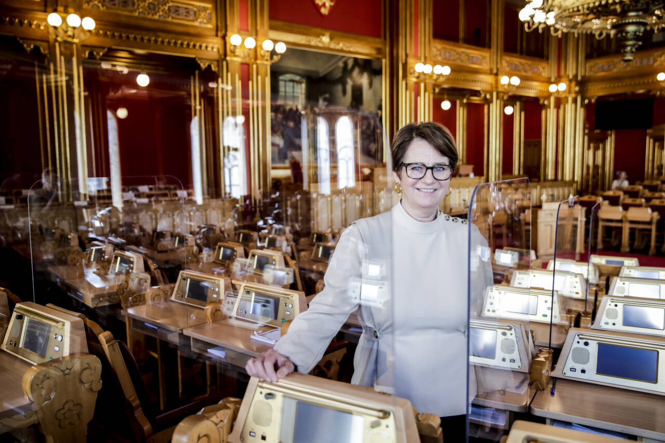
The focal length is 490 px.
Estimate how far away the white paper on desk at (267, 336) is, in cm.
269.0
